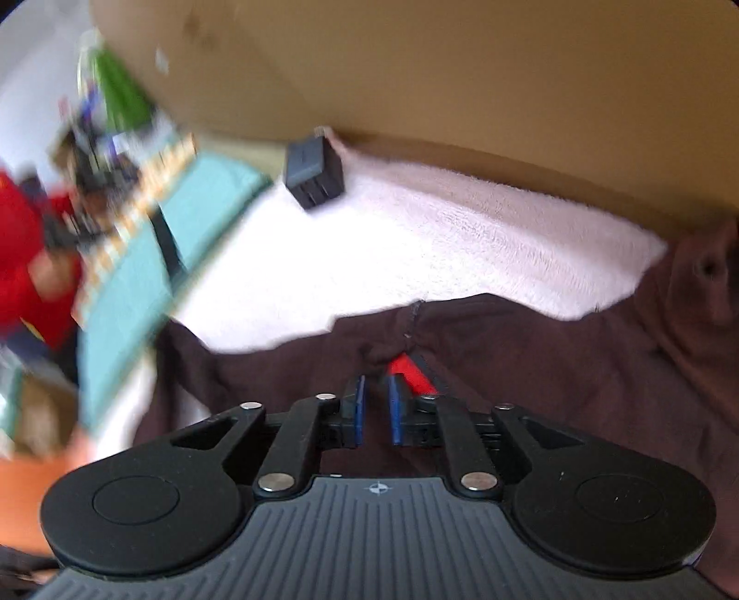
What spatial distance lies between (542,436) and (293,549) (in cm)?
6.5

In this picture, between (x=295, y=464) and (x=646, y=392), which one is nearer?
(x=295, y=464)

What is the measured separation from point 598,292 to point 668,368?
6.0cm

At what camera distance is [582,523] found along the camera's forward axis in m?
0.042

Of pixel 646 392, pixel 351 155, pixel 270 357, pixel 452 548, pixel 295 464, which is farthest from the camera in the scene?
pixel 351 155

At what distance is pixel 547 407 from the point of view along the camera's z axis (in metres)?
0.137

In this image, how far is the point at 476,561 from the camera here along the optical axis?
0.040 metres

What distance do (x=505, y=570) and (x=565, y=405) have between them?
11.7cm

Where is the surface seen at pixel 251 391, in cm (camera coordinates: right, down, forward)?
(-7.9, 4.9, 20.4)

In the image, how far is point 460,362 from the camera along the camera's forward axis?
6.46 inches

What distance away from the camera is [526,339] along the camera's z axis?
155 millimetres

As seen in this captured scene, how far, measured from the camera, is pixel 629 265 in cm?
15.7

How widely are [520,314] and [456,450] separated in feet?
0.368

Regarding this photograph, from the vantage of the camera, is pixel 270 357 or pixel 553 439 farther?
pixel 270 357

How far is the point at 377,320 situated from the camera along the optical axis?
7.51 inches

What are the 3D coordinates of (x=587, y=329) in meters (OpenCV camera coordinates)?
(0.102, 0.007, 0.144)

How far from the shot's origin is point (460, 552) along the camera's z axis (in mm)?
42

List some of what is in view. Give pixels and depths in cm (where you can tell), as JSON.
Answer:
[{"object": "pale pink fleecy blanket", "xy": [462, 240]}, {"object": "dark grey plug-like block", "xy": [315, 173], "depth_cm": 25.5}]
